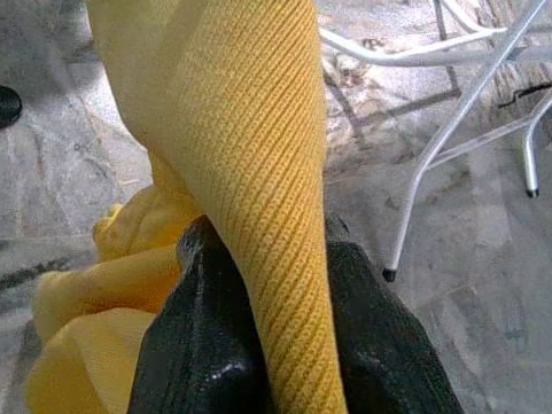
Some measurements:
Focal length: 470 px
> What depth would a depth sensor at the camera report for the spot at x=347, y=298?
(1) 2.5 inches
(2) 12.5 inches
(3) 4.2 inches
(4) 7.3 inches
1
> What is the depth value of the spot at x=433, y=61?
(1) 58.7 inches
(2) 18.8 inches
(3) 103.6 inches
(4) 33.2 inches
4
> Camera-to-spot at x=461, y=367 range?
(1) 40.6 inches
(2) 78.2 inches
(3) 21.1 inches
1
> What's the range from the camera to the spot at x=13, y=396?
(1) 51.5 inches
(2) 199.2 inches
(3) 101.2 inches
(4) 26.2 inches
4
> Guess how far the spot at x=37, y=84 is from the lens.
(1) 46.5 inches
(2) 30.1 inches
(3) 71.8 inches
2
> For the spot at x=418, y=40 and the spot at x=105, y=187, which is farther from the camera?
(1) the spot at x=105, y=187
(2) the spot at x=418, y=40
2
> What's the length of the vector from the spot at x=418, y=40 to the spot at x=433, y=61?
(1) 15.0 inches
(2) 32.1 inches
1
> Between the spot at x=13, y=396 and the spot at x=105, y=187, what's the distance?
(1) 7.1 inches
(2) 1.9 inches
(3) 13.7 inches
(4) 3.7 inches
3
